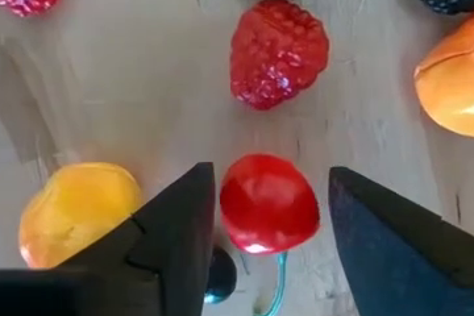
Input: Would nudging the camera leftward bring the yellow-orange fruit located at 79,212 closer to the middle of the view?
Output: yes
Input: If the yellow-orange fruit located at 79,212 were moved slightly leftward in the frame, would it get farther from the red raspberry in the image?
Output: yes
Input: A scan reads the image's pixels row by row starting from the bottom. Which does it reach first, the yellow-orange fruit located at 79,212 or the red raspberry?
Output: the yellow-orange fruit
